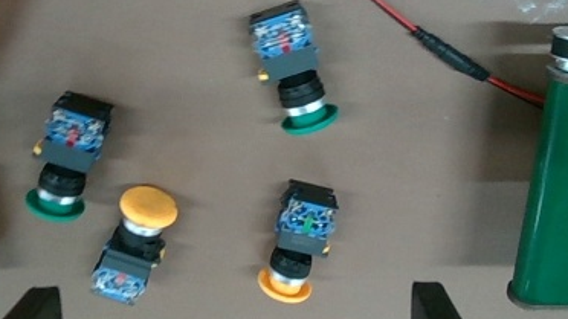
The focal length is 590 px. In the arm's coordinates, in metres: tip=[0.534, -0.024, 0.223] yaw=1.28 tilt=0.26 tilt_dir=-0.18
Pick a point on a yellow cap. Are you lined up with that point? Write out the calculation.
Yellow cap: at (148, 205)
Spot straight below the gripper: (250, 48)
Error right in the image ~ -0.071 m
Error up in the image ~ -0.098 m
Image right, in the arm's axes = (cos(yaw), sin(yaw)) = (cos(1.28), sin(1.28)) = (0.287, 0.958)
Image up, in the arm's axes = (-sin(yaw), cos(yaw)) = (-0.958, 0.287)
Move = error right * image right + error up * image up = -0.071 * (0.287, 0.958) + (-0.098) * (-0.958, 0.287) = (0.074, -0.096) m
Goal = tip + move = (0.534, -0.024) + (0.074, -0.096) = (0.608, -0.120) m
Length of the move = sqrt(0.074**2 + (-0.096)**2) = 0.121 m
Lined up (within 0.02 m)? 0.121 >= 0.02, so no
